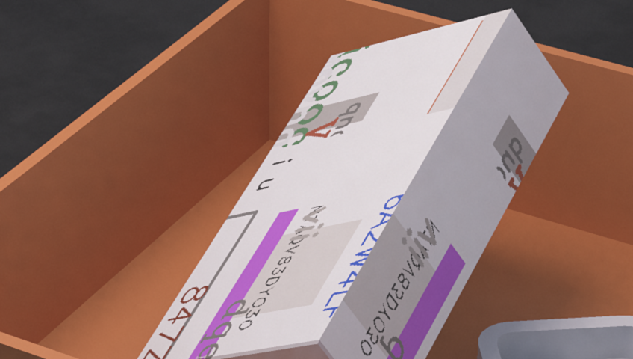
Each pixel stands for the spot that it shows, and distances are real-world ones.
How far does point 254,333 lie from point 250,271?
1.53 inches

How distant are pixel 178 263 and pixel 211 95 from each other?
0.069 m

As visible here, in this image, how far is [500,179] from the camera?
33.12 inches

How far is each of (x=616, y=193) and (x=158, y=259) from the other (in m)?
0.174

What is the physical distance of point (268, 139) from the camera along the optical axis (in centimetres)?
101.2

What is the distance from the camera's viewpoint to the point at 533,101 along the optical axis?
2.827ft

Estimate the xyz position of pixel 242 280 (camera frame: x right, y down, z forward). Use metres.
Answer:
(-0.024, 0.033, 0.822)

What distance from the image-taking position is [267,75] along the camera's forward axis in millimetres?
996

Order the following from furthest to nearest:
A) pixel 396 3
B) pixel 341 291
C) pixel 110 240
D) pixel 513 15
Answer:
1. pixel 396 3
2. pixel 110 240
3. pixel 513 15
4. pixel 341 291

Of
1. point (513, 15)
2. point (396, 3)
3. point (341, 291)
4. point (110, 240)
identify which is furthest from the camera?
point (396, 3)

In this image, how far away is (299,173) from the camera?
0.858m

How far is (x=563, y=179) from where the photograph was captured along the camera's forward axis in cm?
95.0

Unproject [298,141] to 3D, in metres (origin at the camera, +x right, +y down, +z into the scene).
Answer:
(-0.006, -0.013, 0.878)

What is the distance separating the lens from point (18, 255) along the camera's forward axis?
2.822 ft

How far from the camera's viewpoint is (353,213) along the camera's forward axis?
81.3 centimetres

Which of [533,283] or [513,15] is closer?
[513,15]

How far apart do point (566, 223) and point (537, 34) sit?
0.163 metres

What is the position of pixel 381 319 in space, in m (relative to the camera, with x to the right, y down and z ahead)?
(0.020, 0.044, 0.785)

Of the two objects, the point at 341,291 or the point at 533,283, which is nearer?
the point at 341,291

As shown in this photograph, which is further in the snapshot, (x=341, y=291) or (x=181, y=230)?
(x=181, y=230)

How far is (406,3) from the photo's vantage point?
1124 millimetres

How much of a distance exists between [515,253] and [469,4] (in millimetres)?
211

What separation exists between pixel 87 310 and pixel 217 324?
11.1cm
